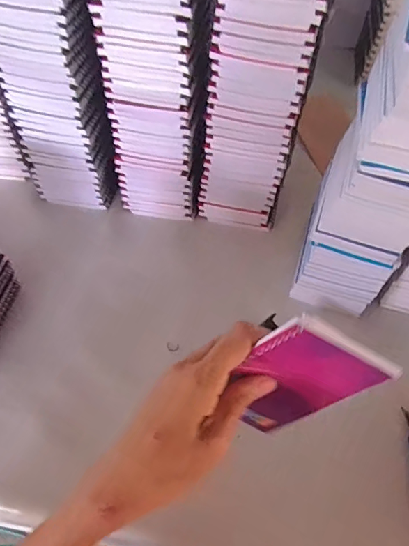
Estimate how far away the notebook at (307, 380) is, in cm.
29.9
